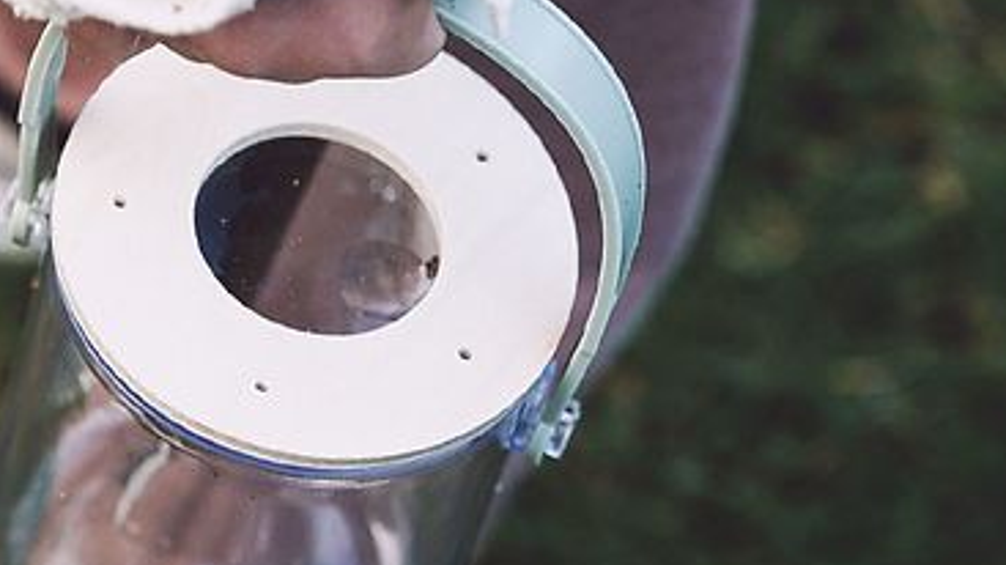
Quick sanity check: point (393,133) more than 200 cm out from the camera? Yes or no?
No.
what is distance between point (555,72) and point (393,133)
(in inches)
3.5 in.
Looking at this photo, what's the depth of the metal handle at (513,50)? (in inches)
26.2 in.
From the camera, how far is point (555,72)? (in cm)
67.3 cm.
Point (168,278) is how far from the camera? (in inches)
28.6 in.
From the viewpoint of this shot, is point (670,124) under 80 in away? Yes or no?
Yes.
